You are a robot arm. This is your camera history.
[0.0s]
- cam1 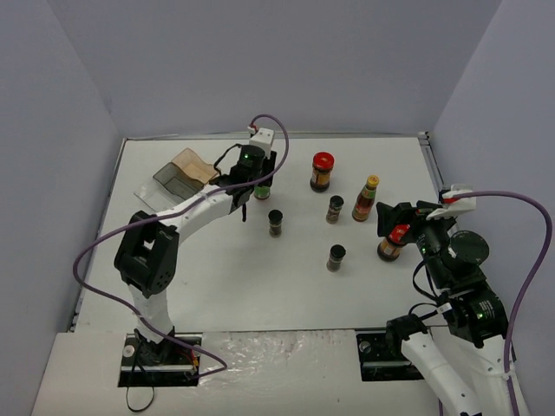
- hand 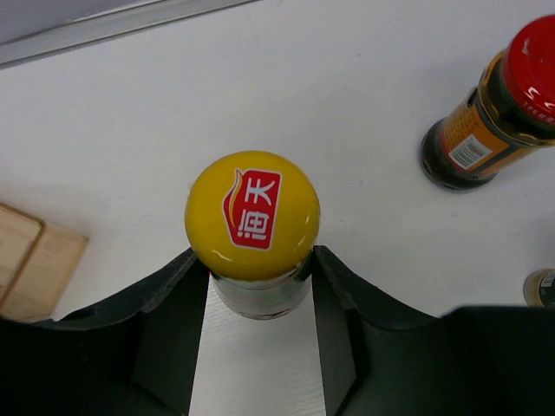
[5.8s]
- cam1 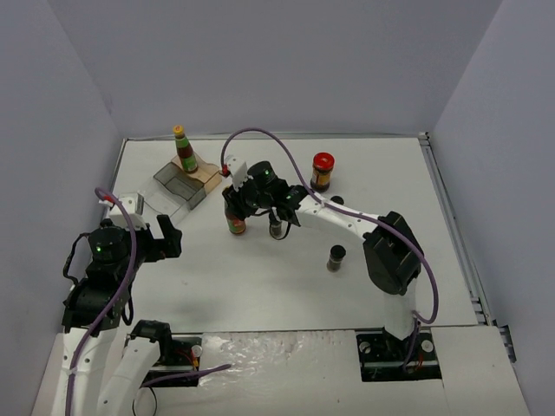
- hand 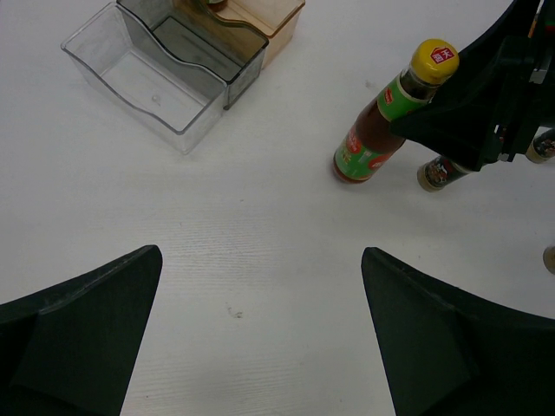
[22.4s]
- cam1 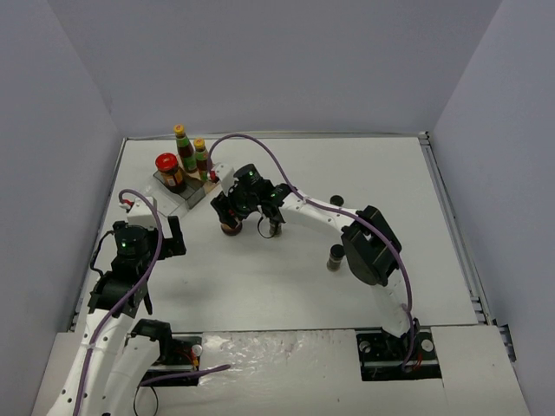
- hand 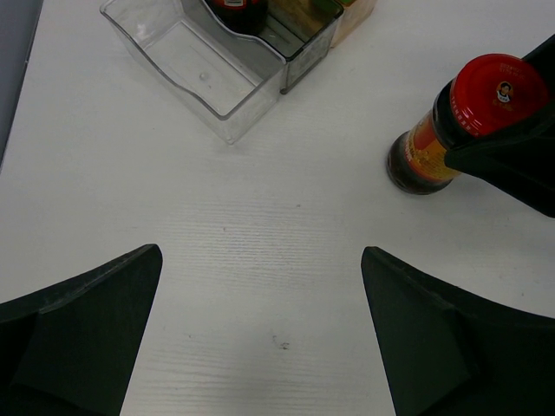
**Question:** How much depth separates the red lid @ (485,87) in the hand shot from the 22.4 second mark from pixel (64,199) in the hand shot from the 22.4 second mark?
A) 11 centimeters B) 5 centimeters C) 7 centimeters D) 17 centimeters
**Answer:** A

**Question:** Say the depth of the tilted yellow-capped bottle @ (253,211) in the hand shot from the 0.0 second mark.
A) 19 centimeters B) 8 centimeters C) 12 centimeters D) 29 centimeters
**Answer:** B

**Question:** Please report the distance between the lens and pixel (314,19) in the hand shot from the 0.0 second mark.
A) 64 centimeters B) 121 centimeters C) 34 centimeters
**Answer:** C

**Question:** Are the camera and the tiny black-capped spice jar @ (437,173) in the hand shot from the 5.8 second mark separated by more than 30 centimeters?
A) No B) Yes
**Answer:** B

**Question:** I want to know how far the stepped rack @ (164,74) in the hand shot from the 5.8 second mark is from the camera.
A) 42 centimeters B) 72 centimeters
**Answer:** A

